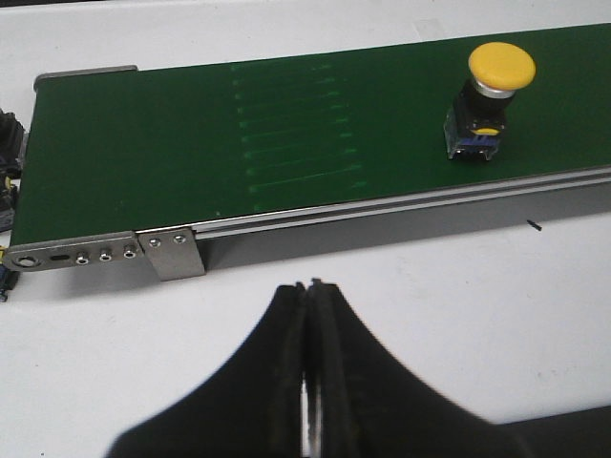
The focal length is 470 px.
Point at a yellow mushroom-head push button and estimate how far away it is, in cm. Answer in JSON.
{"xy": [501, 67], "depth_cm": 28.4}
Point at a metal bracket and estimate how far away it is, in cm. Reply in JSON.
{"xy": [170, 250], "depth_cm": 31.8}
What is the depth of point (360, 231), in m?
0.38
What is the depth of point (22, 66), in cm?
47.2
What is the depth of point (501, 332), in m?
0.34
